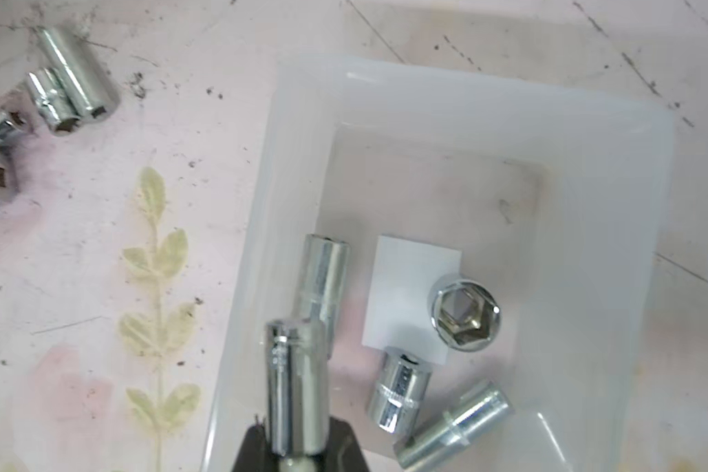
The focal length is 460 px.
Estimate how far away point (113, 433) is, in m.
0.23
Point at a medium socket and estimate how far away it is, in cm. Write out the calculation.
Pixel: (480, 409)
Endpoints: (402, 468), (502, 393)
Size in the image = √((502 - 402)² + (468 - 393)²) = 125 px
Actual size ≈ 4.8 cm
Depth = focal length × actual size / size in the image = 460 × 4.8 / 125 = 17.7 cm
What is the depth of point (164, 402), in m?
0.22
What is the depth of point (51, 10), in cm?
25.1
